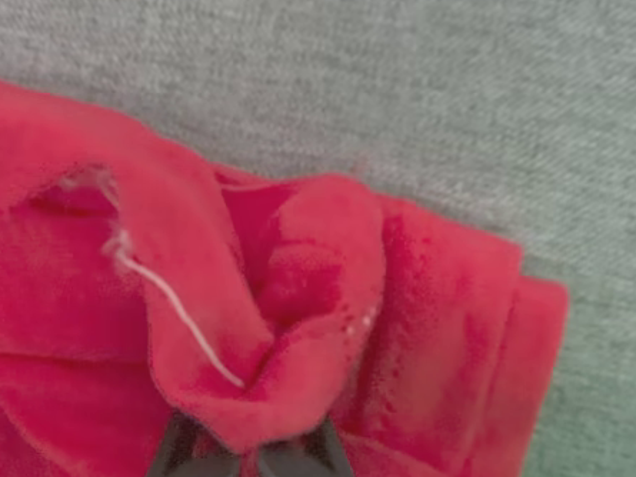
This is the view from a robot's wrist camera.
Any hem in view? True or false?
True.
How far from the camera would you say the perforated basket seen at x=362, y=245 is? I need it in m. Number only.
Not in the image.
From this vantage point, how far off is the spot at x=532, y=63? I need it in m. Number only.
0.109
